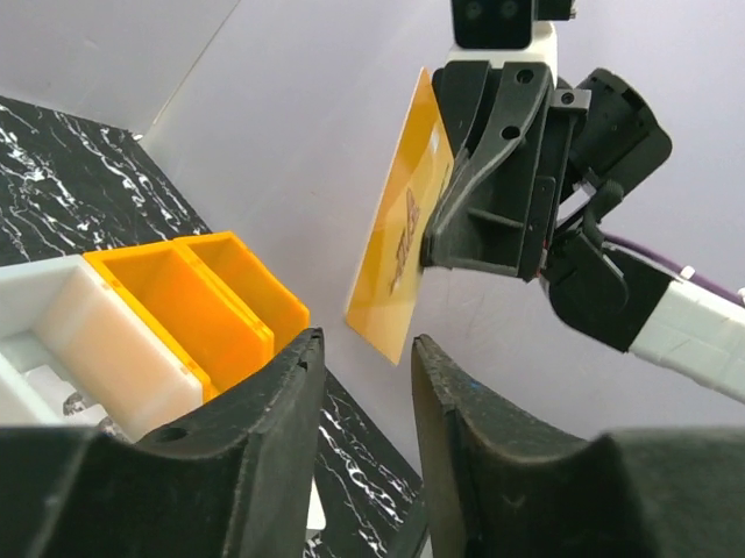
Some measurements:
<question>How far off are the gripper fingertips from the tan credit card at x=388, y=281 in centimeters?</question>
<answer>2.1 cm.</answer>
